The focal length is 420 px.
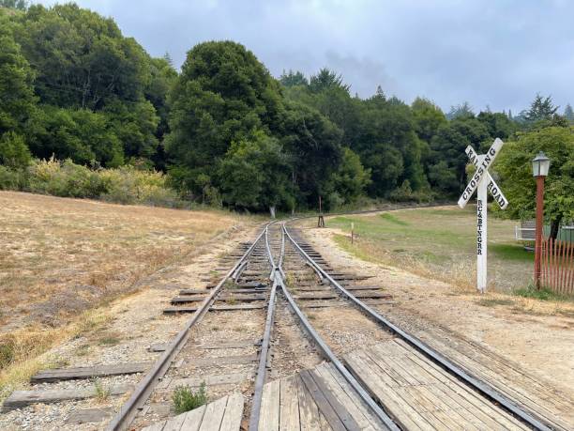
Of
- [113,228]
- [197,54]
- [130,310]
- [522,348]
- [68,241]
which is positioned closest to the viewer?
[522,348]

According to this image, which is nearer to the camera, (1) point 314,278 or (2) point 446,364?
(2) point 446,364

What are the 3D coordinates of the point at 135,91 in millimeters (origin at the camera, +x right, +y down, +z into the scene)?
(-22161, -18113, 61969)

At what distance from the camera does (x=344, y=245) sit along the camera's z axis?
19578 mm

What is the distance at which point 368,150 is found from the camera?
69.1m

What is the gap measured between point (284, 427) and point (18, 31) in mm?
66086

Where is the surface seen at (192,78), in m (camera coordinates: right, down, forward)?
(-10.10, -14.67, 45.38)

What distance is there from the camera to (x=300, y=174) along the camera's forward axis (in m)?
50.6

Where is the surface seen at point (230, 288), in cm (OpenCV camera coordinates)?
(-131, 169, 980)

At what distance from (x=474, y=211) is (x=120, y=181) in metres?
49.0

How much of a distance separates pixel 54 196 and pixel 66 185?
1889 mm

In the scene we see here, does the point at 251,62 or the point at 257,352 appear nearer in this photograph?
the point at 257,352

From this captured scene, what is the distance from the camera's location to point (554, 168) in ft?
71.7

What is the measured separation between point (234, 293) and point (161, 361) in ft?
13.8

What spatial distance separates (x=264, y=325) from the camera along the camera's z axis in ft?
22.5

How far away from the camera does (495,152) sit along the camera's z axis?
9305 mm

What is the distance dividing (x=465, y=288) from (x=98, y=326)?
26.7 ft

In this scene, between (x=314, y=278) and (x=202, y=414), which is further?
(x=314, y=278)

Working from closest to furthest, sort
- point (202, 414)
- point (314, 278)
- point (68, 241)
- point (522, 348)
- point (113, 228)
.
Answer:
point (202, 414) → point (522, 348) → point (314, 278) → point (68, 241) → point (113, 228)

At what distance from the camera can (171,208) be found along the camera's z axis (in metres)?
38.0

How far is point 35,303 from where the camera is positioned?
349 inches

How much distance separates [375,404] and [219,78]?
4440cm

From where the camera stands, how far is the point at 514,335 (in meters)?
6.46
